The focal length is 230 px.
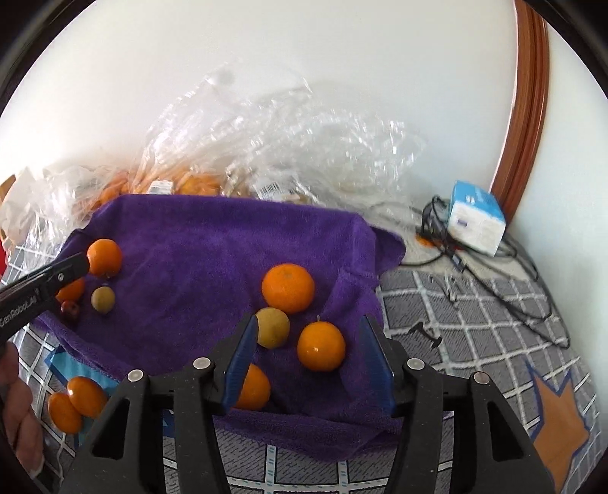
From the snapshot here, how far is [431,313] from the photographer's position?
181 millimetres

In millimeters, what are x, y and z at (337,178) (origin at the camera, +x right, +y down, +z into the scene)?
(41, -114, 316)

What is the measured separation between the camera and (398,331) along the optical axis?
0.177 m

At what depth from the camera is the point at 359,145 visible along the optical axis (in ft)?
0.904

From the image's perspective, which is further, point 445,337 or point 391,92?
point 391,92

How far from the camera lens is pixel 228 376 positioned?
0.068 meters

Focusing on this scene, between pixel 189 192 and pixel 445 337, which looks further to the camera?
pixel 189 192

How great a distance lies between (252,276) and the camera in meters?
0.203

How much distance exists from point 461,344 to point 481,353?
25mm

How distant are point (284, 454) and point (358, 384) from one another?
63mm

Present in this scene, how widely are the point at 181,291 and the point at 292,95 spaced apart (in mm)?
307

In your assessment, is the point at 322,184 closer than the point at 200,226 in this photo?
No

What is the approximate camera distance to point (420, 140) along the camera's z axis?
10.96 inches

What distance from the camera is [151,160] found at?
0.954 feet

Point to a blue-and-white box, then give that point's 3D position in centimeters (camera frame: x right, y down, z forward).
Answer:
[477, 216], at (23.4, -5.8, 25.9)

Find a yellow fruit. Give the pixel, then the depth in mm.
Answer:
[272,328], 145 mm

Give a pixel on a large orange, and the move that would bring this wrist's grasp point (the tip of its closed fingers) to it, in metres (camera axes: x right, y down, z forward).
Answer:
[288,288], offset (-0.016, -0.016, 0.038)

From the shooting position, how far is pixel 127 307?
160 millimetres

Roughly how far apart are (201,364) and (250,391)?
0.050 meters

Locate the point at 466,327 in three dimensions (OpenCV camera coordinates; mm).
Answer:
(149, 65, 177)
